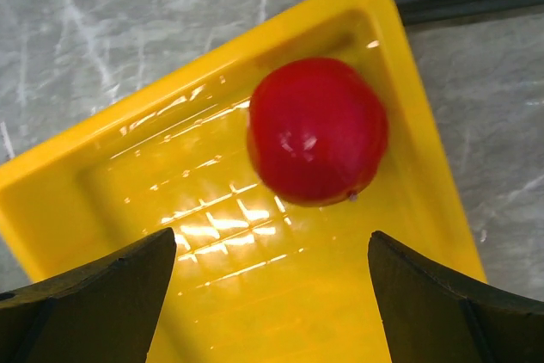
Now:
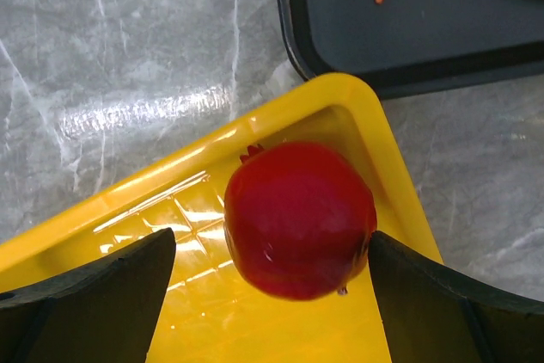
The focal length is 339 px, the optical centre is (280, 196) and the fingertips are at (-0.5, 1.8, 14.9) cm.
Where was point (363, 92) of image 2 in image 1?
[382, 0]
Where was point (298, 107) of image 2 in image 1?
[321, 11]
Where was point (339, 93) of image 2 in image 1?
out of view
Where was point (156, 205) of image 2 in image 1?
[184, 133]
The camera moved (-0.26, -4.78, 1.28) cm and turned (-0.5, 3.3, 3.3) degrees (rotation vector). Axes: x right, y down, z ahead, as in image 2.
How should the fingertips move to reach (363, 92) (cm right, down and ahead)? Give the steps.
Match in image 1: (382, 0)
Lens distortion: small
Corrected for the turn = (382, 0) rotated by (0.5, -3.3, -3.3) degrees = (350, -6)
Disparity in y = -6 - 92 = -98 px
Pixels from centre = -6 - 196 = -202 px
Depth = (focal length * move down - pixels from centre * move ahead) / disparity = (339 * (-4.78) - (-202) * 1.28) / (-98) = (-1620.42 - (-258.56)) / (-98) = -1361.86 / (-98) = 13.9 cm
Right of the camera = (x - centre x) * depth / focal length = (363 - 280) * 13.9 / 339 = 3.4 cm
Down from the camera = (y - centre y) * depth / focal length = (92 - 196) * 13.9 / 339 = -4.3 cm
From the fingertips = (right, down, depth) - fingertips = (3.4, -4.3, 13.9) - (-0.5, 1.8, 14.9) = (3.9, -6.1, -1.0) cm
If I closed now, would that point be between the fingertips? no
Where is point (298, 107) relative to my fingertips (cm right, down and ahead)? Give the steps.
Match in image 1: (321, 11)
Lens distortion: small
Corrected for the turn = (321, 11) rotated by (0.5, -3.3, -3.3) degrees = (291, 6)
Disparity in y = 6 - 107 = -101 px
Pixels from centre = 6 - 196 = -190 px
Depth = (focal length * move down - pixels from centre * move ahead) / disparity = (339 * (-4.78) - (-190) * 1.28) / (-101) = (-1620.42 - (-243.2)) / (-101) = -1377.22 / (-101) = 13.6 cm
Right of the camera = (x - centre x) * depth / focal length = (298 - 280) * 13.6 / 339 = 0.7 cm
Down from the camera = (y - centre y) * depth / focal length = (107 - 196) * 13.6 / 339 = -3.6 cm
From the fingertips = (right, down, depth) - fingertips = (0.7, -3.6, 13.6) - (-0.5, 1.8, 14.9) = (1.2, -5.4, -1.3) cm
If I closed now, would that point be between the fingertips? no
